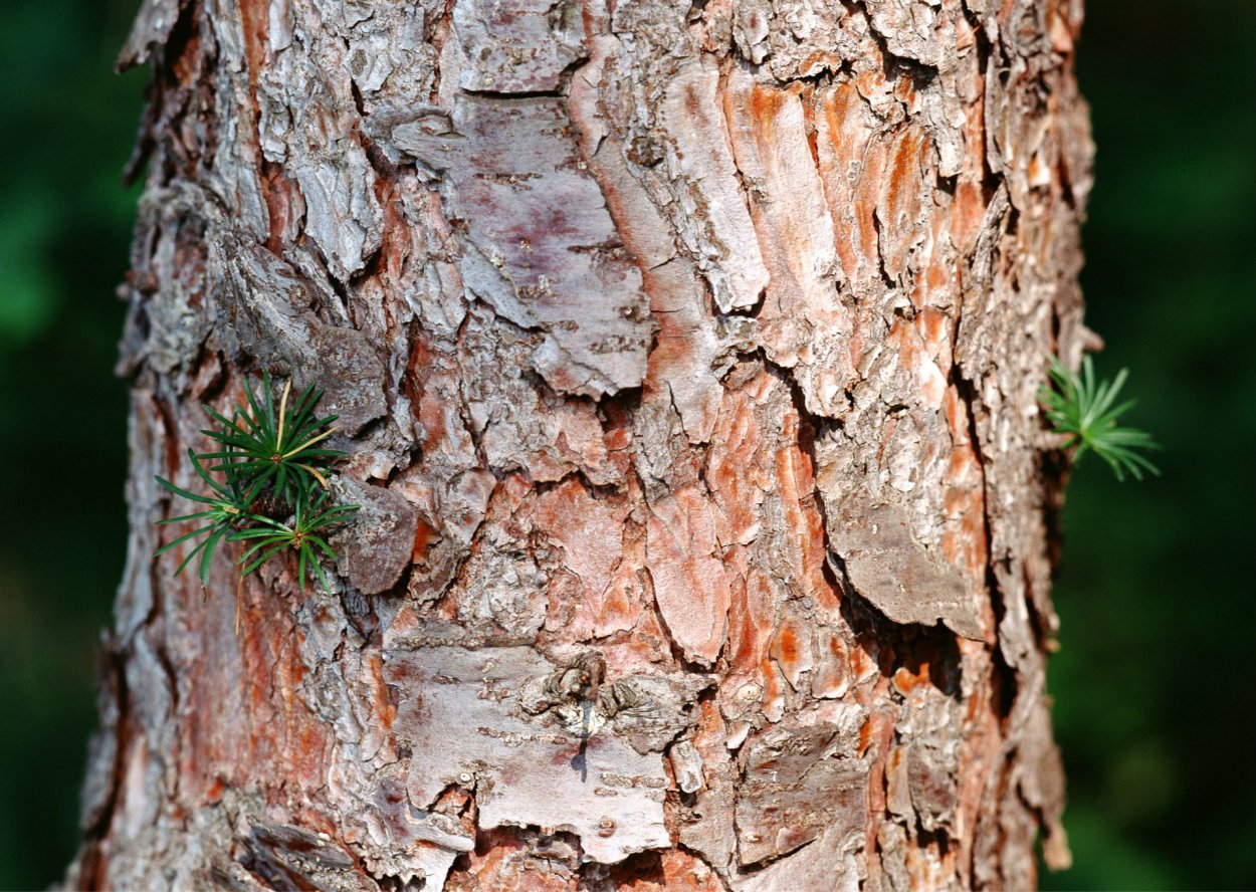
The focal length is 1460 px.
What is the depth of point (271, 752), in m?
0.483
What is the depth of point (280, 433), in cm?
44.6
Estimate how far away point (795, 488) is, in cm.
45.0
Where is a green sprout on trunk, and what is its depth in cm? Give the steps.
Position in the image: (264, 485)
Edge pixels: (206, 586), (311, 385)
Apparent size = sqrt((311 - 206)^2 + (586 - 385)^2) = 227 px
True size: about 7.0 cm
Distance = focal length * true size / apparent size = 1460 * 7.0 / 227 = 45.0 cm
